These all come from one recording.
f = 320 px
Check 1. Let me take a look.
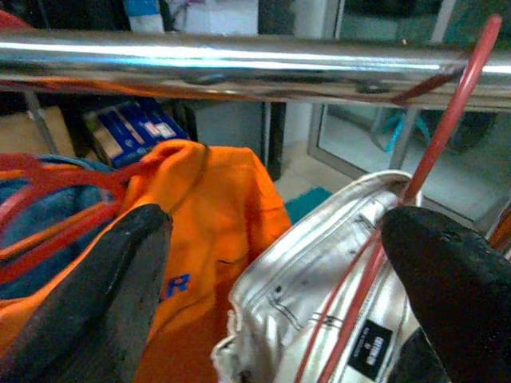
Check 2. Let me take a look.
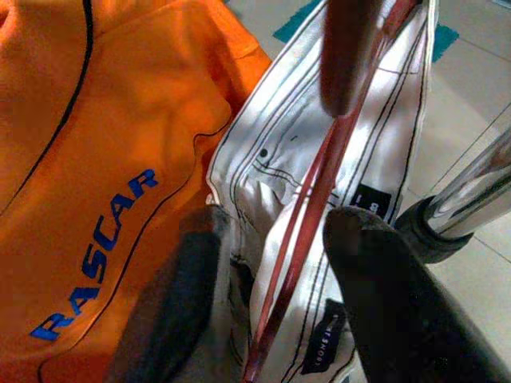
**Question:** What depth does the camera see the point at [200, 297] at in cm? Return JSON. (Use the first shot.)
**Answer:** {"value_cm": 29.7}

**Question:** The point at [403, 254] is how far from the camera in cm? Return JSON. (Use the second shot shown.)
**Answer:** {"value_cm": 7.1}

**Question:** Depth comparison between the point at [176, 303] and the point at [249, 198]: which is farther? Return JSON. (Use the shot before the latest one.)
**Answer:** {"value": "point at [249, 198]"}

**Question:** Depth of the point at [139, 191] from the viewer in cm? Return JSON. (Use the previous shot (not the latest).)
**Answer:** {"value_cm": 22.2}

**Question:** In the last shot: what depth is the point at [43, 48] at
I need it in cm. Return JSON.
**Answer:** {"value_cm": 16.0}

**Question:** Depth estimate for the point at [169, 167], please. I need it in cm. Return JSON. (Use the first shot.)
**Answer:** {"value_cm": 23.4}

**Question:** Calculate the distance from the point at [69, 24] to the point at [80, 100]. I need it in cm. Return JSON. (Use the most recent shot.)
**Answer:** {"value_cm": 4.0}

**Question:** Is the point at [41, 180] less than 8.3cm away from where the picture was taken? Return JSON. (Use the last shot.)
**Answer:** {"value": false}

